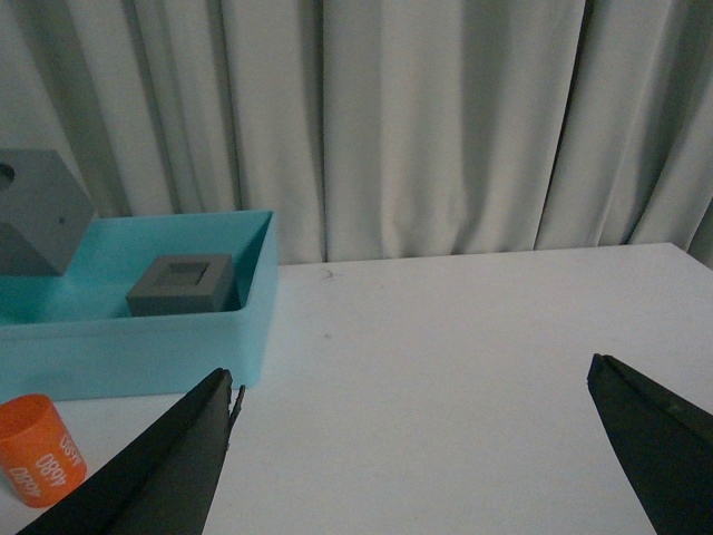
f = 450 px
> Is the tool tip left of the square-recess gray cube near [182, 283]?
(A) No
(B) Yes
A
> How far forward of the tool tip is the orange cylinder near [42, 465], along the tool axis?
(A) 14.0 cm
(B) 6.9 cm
A
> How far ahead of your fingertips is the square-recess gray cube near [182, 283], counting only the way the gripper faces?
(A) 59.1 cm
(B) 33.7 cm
B
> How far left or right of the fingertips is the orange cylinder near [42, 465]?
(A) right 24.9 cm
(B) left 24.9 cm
B
